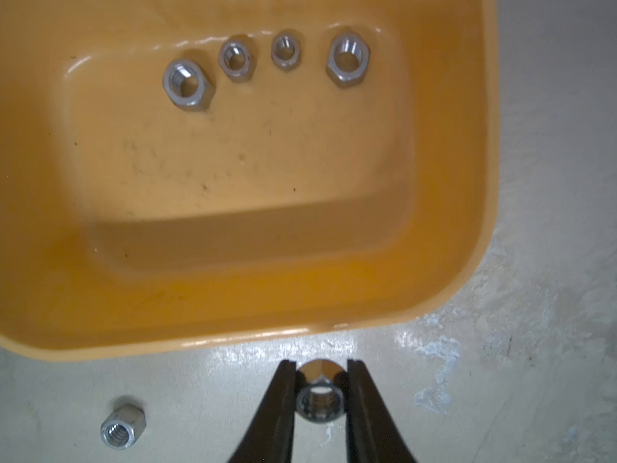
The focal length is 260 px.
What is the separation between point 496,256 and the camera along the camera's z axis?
17.8cm

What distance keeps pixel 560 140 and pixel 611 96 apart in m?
0.04

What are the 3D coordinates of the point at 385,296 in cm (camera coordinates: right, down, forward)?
(4.0, 3.1, 13.1)

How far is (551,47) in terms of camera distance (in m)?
0.16

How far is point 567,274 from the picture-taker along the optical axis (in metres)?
0.18

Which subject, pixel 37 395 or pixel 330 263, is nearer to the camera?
pixel 330 263

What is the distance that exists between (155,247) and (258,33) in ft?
0.47

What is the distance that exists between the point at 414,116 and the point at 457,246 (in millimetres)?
82

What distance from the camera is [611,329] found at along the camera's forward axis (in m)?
0.18

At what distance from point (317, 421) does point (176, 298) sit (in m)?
0.11

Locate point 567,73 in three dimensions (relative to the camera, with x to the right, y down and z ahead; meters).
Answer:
(0.167, -0.095, 0.158)

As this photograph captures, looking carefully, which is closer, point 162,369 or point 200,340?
point 200,340

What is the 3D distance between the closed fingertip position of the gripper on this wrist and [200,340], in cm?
6.1

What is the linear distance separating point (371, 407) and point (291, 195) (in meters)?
0.12

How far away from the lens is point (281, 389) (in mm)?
79

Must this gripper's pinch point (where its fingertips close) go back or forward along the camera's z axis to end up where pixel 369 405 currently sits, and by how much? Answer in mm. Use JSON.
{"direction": "back", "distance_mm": 25}

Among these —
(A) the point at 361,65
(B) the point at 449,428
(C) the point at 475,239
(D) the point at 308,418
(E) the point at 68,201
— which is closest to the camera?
(D) the point at 308,418

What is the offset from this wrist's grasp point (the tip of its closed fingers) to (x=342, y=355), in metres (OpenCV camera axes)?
(0.020, 0.036, 0.099)

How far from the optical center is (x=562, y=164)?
166 millimetres

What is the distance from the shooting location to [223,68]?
154mm

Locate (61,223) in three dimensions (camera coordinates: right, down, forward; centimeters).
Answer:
(-15.2, -0.5, 16.8)

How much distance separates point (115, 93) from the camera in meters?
0.17

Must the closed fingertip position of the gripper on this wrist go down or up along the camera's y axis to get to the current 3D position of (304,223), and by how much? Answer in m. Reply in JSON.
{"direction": "up", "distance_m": 0.055}

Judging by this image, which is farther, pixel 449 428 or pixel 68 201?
pixel 449 428

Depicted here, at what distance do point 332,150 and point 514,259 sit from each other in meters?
0.15

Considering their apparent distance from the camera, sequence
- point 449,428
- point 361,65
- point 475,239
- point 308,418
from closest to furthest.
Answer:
point 308,418 → point 475,239 → point 361,65 → point 449,428

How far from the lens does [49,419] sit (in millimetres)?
212
